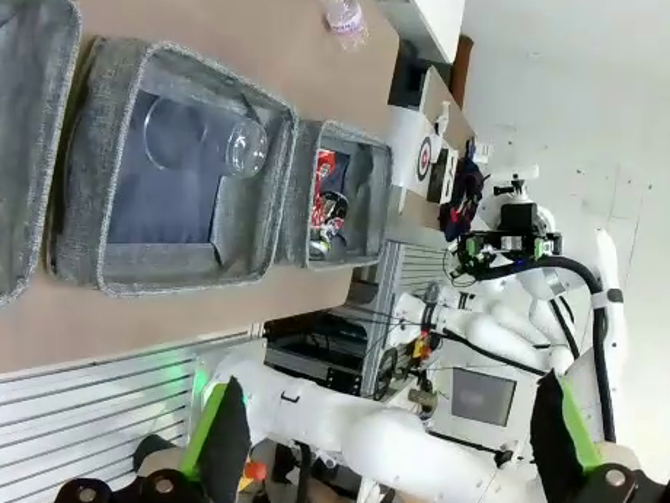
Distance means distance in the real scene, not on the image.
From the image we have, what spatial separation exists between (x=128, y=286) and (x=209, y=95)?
245mm

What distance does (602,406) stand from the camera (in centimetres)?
83.7

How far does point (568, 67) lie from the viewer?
322.2 cm

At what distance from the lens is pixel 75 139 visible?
0.41 meters

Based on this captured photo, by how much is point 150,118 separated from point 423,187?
1.76 meters

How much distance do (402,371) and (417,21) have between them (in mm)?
1528

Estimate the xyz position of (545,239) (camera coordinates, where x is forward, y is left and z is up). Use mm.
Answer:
(777, -326, 18)

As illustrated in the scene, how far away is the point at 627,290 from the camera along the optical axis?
3.04 meters

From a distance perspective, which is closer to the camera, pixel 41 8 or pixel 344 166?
pixel 41 8

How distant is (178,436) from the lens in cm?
90.7

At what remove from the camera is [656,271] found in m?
2.95

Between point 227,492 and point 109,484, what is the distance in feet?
2.54

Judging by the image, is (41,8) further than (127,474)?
No

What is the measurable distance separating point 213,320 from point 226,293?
0.139 feet

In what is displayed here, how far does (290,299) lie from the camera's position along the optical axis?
2.944ft

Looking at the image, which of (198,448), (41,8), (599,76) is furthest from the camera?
(599,76)

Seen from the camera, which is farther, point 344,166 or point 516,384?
point 516,384

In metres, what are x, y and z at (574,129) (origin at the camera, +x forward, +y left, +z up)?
(3.217, -1.592, 0.822)

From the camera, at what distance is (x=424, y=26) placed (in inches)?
51.25

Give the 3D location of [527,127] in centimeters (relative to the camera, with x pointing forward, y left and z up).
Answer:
(336.0, -130.4, 84.5)

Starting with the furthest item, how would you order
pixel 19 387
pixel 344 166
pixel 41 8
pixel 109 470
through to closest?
pixel 344 166 > pixel 109 470 > pixel 19 387 > pixel 41 8

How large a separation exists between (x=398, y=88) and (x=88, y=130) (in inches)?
69.37

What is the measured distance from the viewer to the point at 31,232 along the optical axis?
33.1 cm
